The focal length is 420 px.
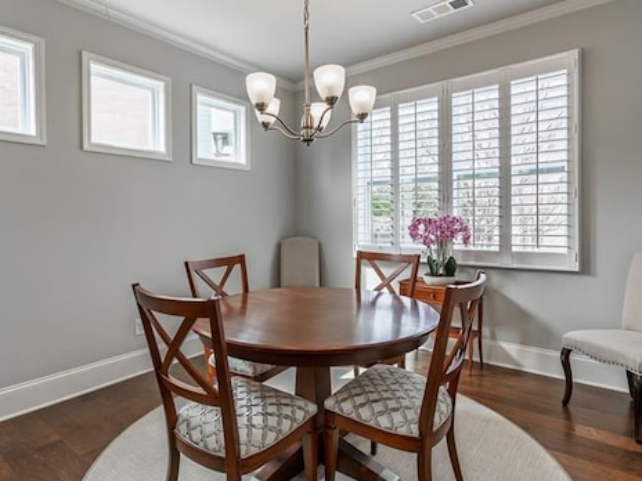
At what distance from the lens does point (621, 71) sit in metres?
2.99

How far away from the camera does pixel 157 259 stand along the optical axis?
346 centimetres

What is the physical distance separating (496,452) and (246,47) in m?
3.62

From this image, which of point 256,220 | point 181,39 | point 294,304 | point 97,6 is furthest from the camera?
point 256,220

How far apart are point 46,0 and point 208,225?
6.83 feet

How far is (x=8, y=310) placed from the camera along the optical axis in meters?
2.58

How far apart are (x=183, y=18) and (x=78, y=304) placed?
234 centimetres

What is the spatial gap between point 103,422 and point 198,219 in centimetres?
183

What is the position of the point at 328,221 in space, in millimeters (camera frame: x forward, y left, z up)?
(4602, -72, 213)

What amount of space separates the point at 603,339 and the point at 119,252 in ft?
11.0

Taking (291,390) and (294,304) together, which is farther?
(291,390)

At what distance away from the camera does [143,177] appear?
3.32 meters

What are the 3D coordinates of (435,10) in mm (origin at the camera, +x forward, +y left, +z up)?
(3165, -860, 1758)

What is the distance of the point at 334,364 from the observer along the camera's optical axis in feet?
5.23

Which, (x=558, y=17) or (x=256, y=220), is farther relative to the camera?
(x=256, y=220)

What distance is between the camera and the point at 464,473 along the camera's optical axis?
2.09 m

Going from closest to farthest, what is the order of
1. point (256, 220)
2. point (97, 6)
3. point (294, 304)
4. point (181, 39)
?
point (294, 304)
point (97, 6)
point (181, 39)
point (256, 220)

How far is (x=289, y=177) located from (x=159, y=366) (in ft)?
11.3

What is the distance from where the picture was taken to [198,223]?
378cm

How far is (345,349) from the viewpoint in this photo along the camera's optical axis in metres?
1.58

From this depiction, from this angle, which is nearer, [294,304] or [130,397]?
[294,304]

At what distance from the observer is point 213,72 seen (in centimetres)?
387

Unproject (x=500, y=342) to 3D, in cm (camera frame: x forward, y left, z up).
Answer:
(359, -147, -83)
